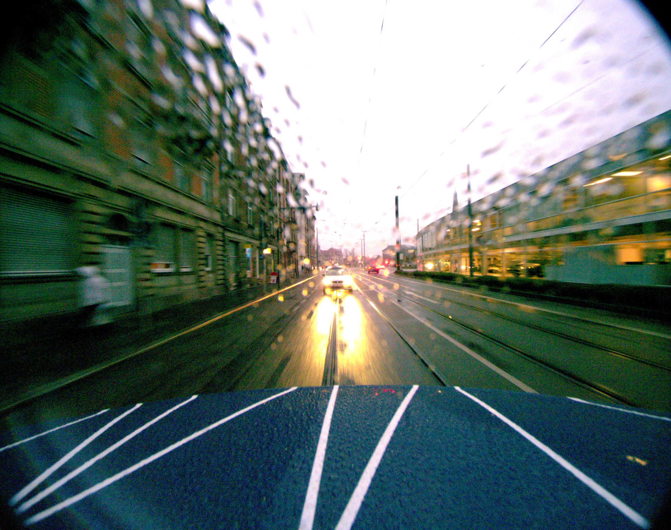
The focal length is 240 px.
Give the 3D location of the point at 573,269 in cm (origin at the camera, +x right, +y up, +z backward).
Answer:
(1343, -8, -1339)

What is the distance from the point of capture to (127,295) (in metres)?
8.04

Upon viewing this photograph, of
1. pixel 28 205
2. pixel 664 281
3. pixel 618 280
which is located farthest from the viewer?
pixel 618 280

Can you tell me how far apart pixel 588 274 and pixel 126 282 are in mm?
21099

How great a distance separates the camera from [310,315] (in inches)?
316

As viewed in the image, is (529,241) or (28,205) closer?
(28,205)

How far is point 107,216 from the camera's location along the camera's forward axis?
7142 millimetres

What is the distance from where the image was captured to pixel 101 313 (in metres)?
5.65

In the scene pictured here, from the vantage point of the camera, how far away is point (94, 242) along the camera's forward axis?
6585mm

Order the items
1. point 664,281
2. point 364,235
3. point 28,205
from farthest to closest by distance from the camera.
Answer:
1. point 364,235
2. point 664,281
3. point 28,205

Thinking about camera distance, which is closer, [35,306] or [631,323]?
[35,306]

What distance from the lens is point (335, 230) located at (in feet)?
190

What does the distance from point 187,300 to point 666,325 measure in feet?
50.6

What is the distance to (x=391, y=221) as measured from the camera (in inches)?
891

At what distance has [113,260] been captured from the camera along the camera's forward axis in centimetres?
758

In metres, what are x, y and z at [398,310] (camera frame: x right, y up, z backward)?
(2.21, -1.52, -8.41)

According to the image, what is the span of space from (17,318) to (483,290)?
17058mm

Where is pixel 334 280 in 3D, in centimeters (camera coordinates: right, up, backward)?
(-16, -76, -1365)

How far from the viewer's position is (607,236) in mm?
12310

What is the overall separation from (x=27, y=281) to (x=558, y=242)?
2343 cm

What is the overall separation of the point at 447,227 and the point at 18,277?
33448 mm

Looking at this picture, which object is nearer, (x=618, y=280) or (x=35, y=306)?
(x=35, y=306)

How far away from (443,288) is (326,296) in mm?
7612
